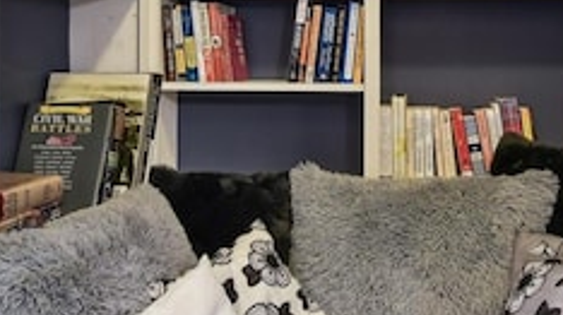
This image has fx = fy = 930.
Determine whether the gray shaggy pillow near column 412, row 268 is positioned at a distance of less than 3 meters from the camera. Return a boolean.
true
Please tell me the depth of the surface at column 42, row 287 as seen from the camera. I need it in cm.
135.2
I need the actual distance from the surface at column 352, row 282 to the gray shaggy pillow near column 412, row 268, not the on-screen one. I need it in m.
0.123
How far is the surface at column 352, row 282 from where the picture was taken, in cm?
184.1
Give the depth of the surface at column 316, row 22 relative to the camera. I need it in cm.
227.5
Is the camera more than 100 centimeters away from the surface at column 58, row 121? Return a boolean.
true
